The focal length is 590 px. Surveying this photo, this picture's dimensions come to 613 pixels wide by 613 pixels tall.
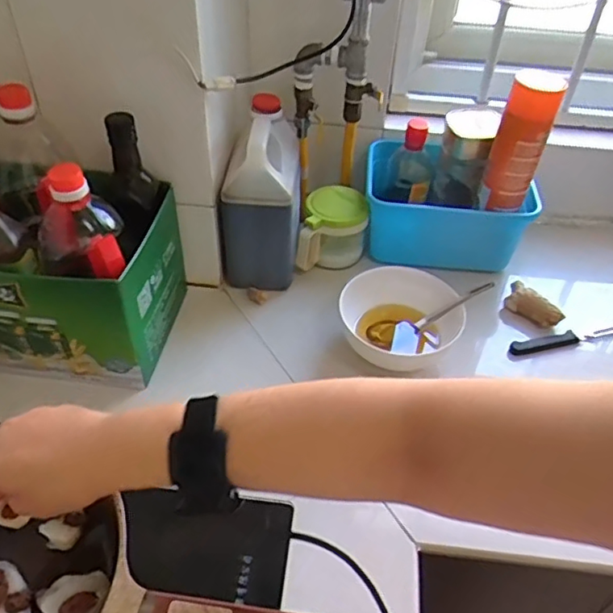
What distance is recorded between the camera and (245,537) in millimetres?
553

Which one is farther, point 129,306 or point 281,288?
point 281,288

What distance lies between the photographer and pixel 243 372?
0.770 meters

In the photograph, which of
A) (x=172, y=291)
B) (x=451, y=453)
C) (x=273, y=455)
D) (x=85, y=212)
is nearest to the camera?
(x=451, y=453)

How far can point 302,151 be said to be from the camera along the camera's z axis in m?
0.856

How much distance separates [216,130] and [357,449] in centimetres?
49.8

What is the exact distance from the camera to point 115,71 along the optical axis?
24.97 inches

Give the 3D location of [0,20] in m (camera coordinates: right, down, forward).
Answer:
(-0.320, -0.299, 0.613)

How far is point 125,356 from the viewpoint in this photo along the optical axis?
0.659 meters

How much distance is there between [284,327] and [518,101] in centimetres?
41.4

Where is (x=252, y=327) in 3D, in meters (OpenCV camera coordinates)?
(-0.071, 0.028, 0.782)

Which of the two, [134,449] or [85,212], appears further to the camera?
[85,212]

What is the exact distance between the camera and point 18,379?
0.702 metres

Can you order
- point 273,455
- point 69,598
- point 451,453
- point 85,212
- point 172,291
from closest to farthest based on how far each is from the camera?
point 451,453 → point 273,455 → point 69,598 → point 85,212 → point 172,291

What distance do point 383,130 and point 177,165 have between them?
351 millimetres

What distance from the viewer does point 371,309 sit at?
760 millimetres

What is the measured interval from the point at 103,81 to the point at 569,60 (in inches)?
31.48

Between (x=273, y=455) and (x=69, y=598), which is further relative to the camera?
(x=69, y=598)

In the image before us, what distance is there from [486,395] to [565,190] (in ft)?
2.593

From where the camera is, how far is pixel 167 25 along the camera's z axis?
0.592 m

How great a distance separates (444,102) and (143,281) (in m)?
0.558

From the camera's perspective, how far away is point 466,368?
772 millimetres

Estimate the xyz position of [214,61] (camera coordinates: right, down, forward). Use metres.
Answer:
(-0.106, -0.284, 0.681)
